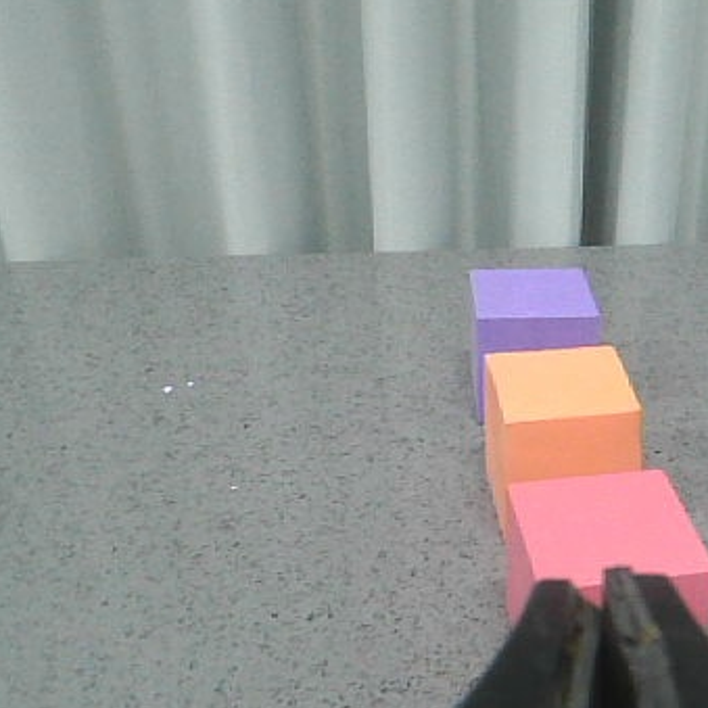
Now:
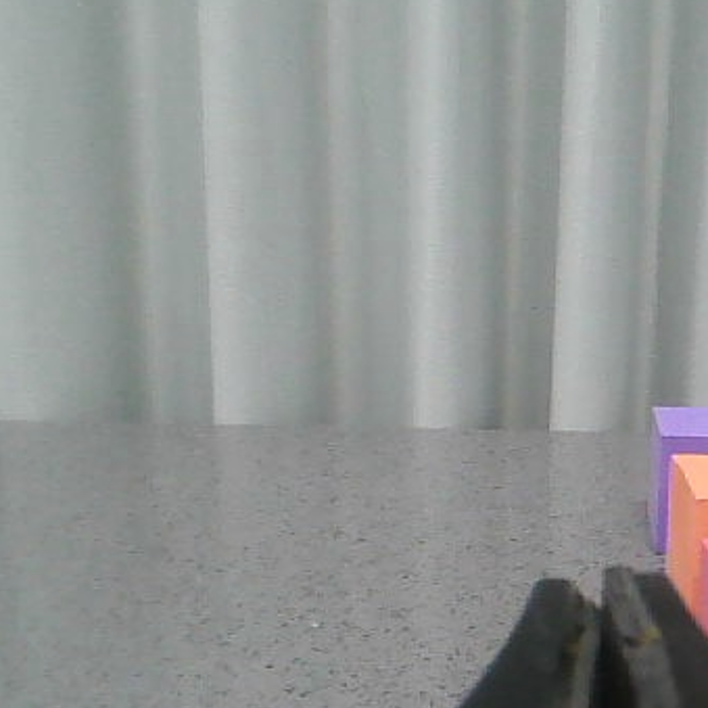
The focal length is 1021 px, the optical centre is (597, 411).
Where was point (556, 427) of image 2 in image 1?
[379, 247]
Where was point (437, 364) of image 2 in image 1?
[244, 189]
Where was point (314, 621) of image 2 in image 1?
[145, 540]
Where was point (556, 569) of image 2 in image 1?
[382, 451]
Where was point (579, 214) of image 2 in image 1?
[383, 23]
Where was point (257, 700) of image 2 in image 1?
[99, 648]
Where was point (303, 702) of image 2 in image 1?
[144, 647]
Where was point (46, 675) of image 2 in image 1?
out of view
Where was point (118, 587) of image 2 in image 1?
out of view
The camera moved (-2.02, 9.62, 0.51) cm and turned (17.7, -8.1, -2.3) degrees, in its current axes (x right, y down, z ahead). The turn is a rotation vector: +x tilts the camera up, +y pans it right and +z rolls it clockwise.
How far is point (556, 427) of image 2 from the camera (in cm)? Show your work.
Match in image 1: (379, 247)
Lens distortion: small
Corrected for the turn = (379, 247) rotated by (-17.7, 8.1, 2.3) degrees = (528, 560)
Disparity in y = 560 − 427 = 133 px
Pixels from centre = 560 − 411 = 149 px
Depth = (focal length × move down − pixels from centre × move ahead) / disparity = (1021 × 9.62 − 149 × 0.51) / 133 = (9822.02 − 75.99) / 133 = 9746.03 / 133 = 73.3 cm
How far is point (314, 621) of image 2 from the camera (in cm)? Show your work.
Match in image 1: (145, 540)
Lens distortion: small
Corrected for the turn = (145, 540) rotated by (-17.7, 8.1, 2.3) degrees = (267, 852)
Disparity in y = 852 − 621 = 231 px
Pixels from centre = 852 − 411 = 441 px
Depth = (focal length × move down − pixels from centre × move ahead) / disparity = (1021 × 9.62 − 441 × 0.51) / 231 = (9822.02 − 224.91) / 231 = 9597.11 / 231 = 41.5 cm
